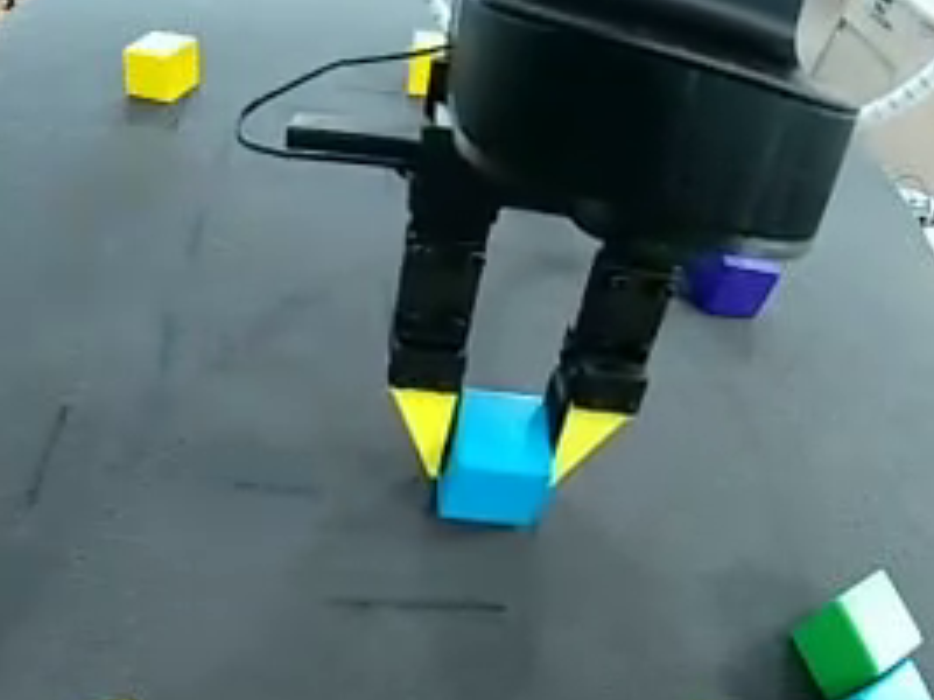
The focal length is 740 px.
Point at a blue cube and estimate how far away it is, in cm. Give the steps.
Pixel: (494, 484)
Opposite edges: (490, 524), (504, 392)
Size in pixels = √((504 − 490)² + (524 − 392)²) = 133 px
Real size ≈ 4.2 cm
Depth = focal length × real size / size in pixels = 740 × 4.2 / 133 = 23.4 cm
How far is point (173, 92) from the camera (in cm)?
35.8
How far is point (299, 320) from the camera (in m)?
0.28
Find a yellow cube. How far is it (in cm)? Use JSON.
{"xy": [159, 64], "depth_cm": 34.2}
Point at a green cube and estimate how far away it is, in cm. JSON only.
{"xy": [858, 635], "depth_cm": 20.1}
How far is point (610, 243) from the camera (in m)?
0.19
